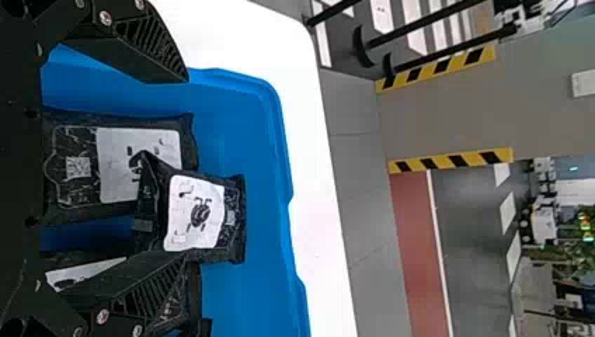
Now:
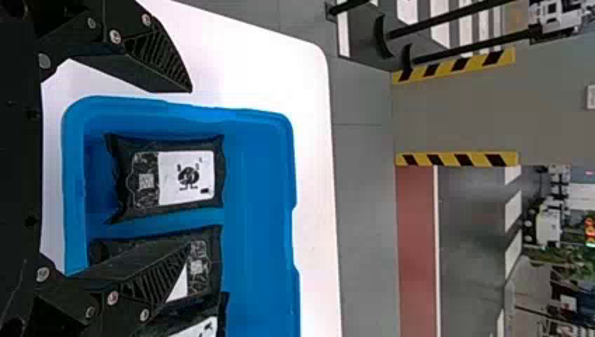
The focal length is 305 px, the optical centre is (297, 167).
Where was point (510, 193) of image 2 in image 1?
[502, 195]
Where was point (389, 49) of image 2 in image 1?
[370, 58]
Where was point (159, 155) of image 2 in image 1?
[97, 131]
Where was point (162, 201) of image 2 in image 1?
[104, 197]
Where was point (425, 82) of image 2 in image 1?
[409, 87]
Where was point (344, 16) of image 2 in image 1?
[322, 27]
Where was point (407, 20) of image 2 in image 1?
[384, 29]
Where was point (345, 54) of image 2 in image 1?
[327, 64]
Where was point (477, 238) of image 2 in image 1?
[478, 242]
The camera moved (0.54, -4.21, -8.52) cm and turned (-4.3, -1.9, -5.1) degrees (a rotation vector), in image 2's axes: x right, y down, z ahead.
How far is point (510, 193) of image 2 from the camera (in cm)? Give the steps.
In image 1: (502, 195)
Lens distortion: small
With the camera's turn undone = (502, 195) rotated by (4.3, 1.9, 5.1) degrees = (513, 191)
Shift in x = 513 - 510 = 3 px, too small to triangulate
Depth by eye ~ 621.0 cm
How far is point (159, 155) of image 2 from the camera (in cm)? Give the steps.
In image 1: (97, 131)
Lens distortion: small
With the camera's turn undone = (97, 131) rotated by (4.3, 1.9, 5.1) degrees = (113, 91)
Shift in y = 91 - 155 = -64 px
Pixels from centre = 91 - 167 = -76 px
Depth = (focal length * move down - pixels from centre * move ahead) / shift = (305 * (-4.21) - (-76) * (-8.52)) / (-64) = (-1284.05 - 647.52) / (-64) = -1931.57 / (-64) = 30.2 cm
